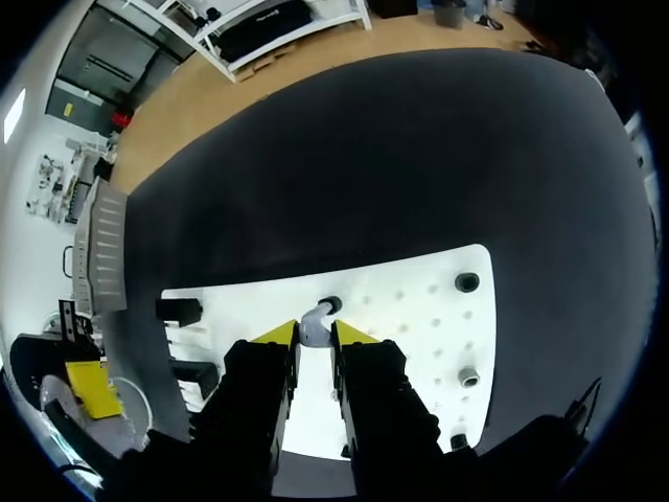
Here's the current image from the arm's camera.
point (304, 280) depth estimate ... 140 millimeters
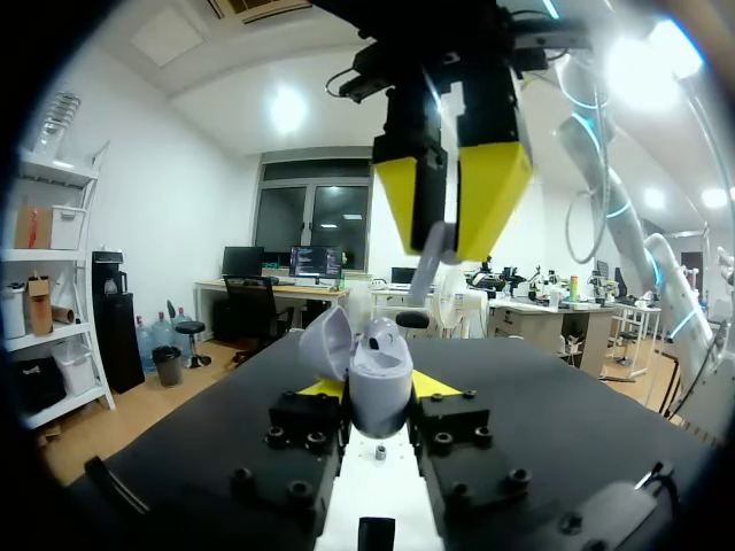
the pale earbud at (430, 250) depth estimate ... 77 millimeters
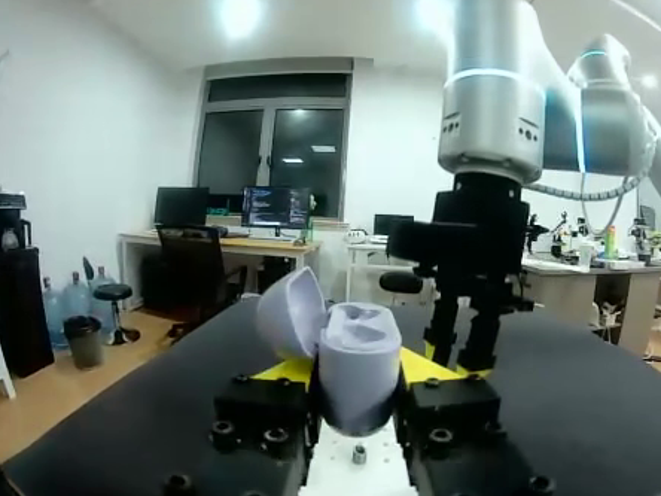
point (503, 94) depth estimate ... 191 millimeters
